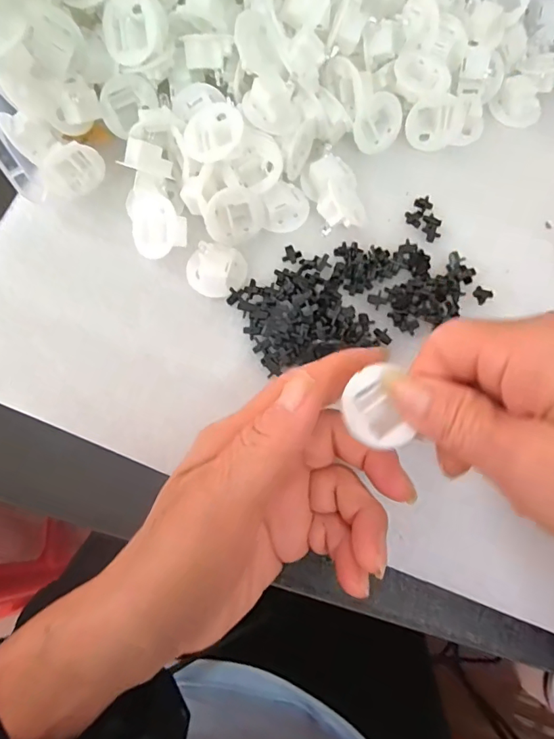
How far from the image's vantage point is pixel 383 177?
0.29 m

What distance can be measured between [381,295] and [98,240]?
16.2 centimetres

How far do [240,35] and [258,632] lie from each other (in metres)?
0.38

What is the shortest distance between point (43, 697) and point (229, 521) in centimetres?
9.7

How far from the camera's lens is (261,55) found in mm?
253

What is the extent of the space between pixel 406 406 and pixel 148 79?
224 mm

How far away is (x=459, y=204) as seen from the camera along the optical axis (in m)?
0.28

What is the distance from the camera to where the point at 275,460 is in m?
0.17

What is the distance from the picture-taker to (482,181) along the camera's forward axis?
288mm

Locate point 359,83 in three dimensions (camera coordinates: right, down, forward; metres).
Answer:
(0.046, -0.159, 0.264)

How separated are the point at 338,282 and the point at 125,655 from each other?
0.644 ft

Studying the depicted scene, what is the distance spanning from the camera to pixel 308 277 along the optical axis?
10.37 inches

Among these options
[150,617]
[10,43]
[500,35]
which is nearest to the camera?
[150,617]

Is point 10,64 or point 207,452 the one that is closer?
point 207,452

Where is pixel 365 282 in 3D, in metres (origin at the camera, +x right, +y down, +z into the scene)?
(0.049, -0.048, 0.261)

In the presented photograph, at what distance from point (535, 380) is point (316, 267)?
0.15 meters

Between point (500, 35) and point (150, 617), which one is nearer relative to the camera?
point (150, 617)

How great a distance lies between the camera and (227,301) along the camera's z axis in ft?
0.85

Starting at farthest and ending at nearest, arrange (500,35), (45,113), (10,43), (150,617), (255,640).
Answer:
(255,640)
(500,35)
(45,113)
(10,43)
(150,617)

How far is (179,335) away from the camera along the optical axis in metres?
0.26

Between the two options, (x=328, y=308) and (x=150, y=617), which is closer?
(x=150, y=617)

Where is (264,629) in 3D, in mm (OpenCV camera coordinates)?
(-9, 192, 352)

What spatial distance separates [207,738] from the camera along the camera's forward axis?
0.29m
